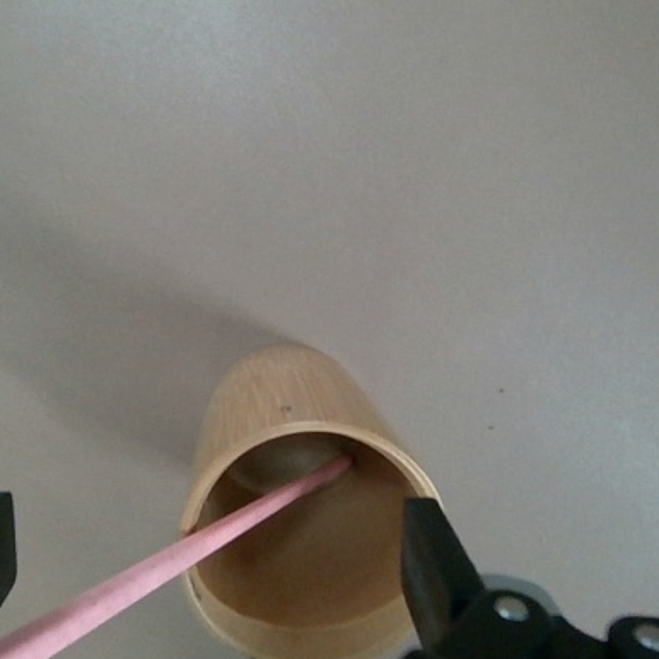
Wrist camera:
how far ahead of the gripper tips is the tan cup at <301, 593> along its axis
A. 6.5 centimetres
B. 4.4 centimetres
A

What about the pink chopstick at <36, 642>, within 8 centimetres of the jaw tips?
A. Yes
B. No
A

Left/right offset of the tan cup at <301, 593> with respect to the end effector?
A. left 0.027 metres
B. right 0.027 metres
B

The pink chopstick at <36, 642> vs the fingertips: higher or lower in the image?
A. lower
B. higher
A

